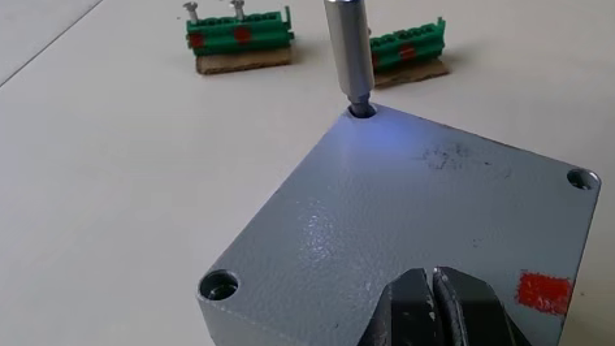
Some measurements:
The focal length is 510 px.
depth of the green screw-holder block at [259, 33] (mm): 235
